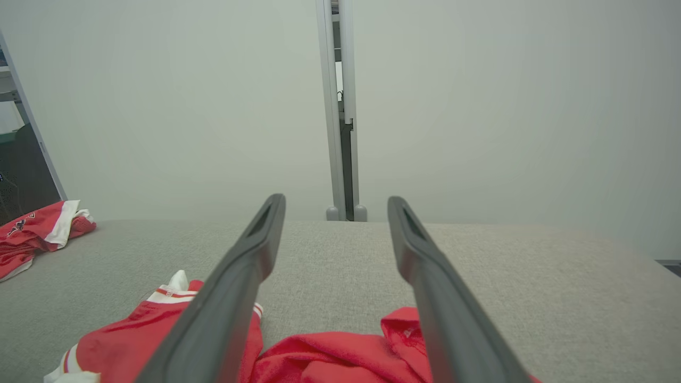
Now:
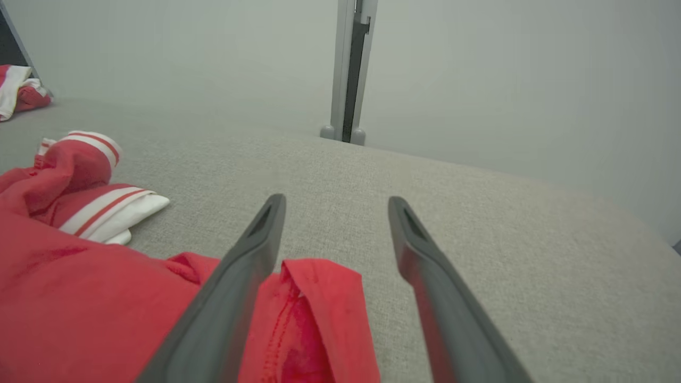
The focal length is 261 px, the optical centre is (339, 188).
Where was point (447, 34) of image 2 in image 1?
[416, 120]
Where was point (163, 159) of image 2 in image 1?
[207, 262]
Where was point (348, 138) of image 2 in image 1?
[351, 216]
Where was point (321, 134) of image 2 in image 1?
[327, 216]
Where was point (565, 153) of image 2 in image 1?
[547, 194]
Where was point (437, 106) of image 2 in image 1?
[422, 175]
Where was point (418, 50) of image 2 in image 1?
[396, 136]
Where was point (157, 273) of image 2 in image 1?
hidden
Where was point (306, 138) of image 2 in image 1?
[318, 224]
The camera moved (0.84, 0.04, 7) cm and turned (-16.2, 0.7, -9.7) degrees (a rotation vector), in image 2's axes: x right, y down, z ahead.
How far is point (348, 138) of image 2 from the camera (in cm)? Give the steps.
Same point in image 1: (351, 216)
Lens distortion: small
With the camera's turn undone = (351, 216) rotated by (16.2, -0.7, 9.7) degrees = (349, 143)
Parallax in y = 143 - 138 = 5 px, too small to triangulate
Depth ≈ 73.5 cm
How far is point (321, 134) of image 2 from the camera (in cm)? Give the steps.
Same point in image 1: (327, 216)
Lens distortion: small
With the camera's turn undone = (327, 216) rotated by (16.2, -0.7, 9.7) degrees = (325, 139)
Parallax in y = 139 - 134 = 5 px, too small to triangulate
Depth ≈ 71.7 cm
